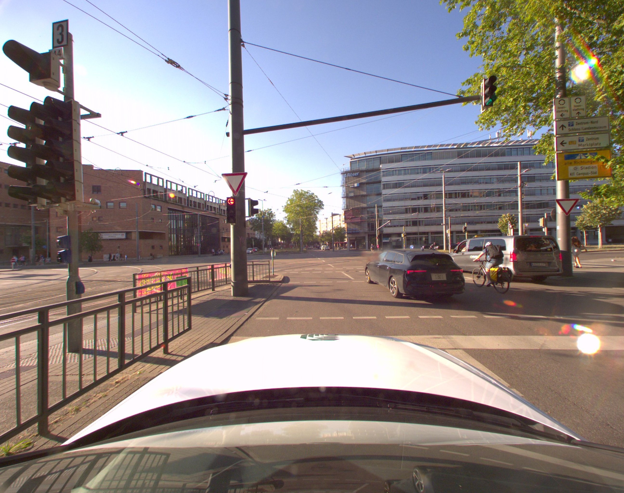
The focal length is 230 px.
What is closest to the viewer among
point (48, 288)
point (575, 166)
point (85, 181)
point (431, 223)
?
point (85, 181)

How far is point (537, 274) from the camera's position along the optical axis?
27.9 feet

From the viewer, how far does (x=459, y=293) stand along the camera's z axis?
5845mm

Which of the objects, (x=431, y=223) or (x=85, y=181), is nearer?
(x=85, y=181)

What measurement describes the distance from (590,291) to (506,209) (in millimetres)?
63352

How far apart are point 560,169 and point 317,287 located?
1159 centimetres

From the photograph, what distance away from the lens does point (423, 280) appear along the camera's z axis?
5894 mm

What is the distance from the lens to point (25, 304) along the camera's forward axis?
7.76m

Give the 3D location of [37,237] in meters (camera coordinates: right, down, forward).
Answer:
(-53.98, -1.48, 45.26)

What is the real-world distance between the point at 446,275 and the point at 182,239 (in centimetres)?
7071

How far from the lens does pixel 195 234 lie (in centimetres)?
6143

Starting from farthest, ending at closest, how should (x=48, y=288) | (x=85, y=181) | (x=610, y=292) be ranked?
(x=48, y=288), (x=610, y=292), (x=85, y=181)

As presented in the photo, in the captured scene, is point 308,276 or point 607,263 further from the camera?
point 607,263

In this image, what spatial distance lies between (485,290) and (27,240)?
72.4 meters

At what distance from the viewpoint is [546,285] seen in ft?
27.5

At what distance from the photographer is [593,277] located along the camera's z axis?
9360 mm

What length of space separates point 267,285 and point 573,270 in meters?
15.1

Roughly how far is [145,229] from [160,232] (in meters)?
4.38

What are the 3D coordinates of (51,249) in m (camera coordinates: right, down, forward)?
(-57.71, 1.00, 50.90)

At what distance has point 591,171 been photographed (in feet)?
32.6

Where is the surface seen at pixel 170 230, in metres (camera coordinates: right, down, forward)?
(-38.63, -3.88, 61.94)

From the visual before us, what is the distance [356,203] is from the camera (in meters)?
63.6

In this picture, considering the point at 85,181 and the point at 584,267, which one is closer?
the point at 85,181
